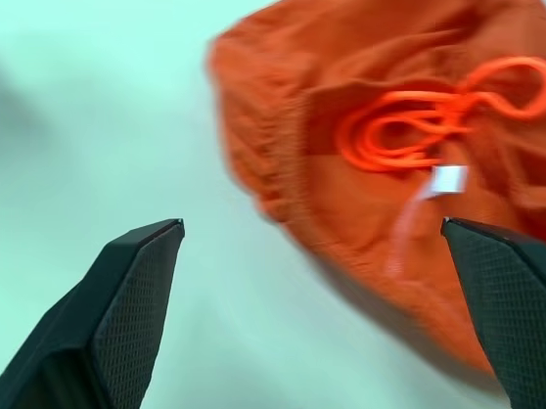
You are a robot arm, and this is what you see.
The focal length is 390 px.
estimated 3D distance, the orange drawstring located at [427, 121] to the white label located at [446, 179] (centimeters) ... 3.3
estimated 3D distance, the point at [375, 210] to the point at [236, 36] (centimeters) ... 15.1
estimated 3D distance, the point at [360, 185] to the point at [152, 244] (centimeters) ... 13.2
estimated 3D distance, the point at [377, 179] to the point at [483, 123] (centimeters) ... 5.7
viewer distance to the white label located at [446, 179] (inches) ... 7.1
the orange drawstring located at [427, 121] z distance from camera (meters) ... 0.195
